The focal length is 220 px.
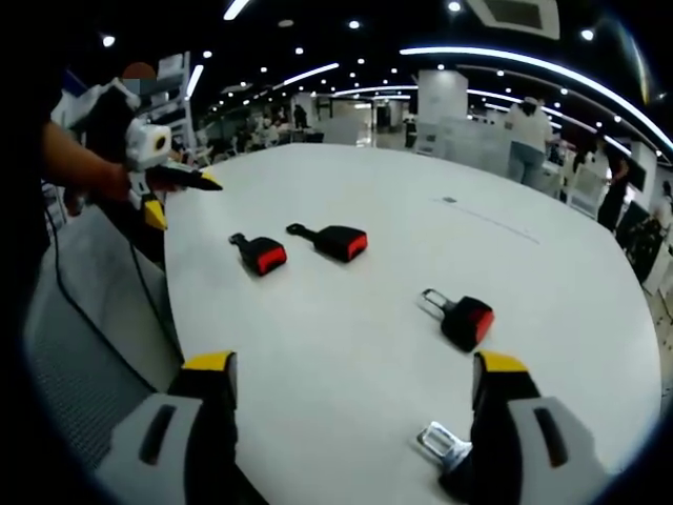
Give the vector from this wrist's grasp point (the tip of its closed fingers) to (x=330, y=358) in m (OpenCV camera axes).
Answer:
(-0.016, 0.035, 0.069)

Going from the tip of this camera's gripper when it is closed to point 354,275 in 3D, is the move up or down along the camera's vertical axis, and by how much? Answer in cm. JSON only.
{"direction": "up", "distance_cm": 3.7}

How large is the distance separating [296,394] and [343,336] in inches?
3.03

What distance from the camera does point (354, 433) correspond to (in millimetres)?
133

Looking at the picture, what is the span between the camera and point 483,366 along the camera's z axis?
78 millimetres

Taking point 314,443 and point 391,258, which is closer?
point 314,443

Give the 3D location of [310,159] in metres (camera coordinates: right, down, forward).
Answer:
(-0.160, -0.470, 0.991)

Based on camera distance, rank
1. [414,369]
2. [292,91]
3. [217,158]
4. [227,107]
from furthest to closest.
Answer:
[292,91]
[227,107]
[217,158]
[414,369]

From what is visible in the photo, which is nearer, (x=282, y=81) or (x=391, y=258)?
(x=391, y=258)

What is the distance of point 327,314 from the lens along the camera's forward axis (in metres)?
0.240

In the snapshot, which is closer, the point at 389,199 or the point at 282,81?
the point at 389,199

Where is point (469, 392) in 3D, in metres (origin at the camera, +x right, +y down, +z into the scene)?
(0.115, 0.124, 0.149)

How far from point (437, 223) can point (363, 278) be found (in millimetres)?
226

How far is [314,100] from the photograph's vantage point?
4.983 meters

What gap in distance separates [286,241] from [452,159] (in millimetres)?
1145

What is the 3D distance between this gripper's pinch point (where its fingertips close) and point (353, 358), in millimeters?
77

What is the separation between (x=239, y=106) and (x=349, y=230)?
21.190ft

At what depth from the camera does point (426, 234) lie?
14.91 inches

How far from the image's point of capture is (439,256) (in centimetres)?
32.2

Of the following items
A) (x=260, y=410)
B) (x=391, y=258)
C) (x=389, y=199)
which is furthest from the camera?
(x=389, y=199)

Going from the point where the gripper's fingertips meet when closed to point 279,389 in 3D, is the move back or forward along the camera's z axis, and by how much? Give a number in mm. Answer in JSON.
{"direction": "forward", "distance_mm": 40}

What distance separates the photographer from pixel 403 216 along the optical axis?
0.439 metres

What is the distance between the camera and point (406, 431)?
130 millimetres

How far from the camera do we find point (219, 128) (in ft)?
14.302

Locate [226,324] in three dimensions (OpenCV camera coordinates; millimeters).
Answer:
(-137, 80, 224)

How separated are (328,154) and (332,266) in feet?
3.146

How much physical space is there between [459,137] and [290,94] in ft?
19.656
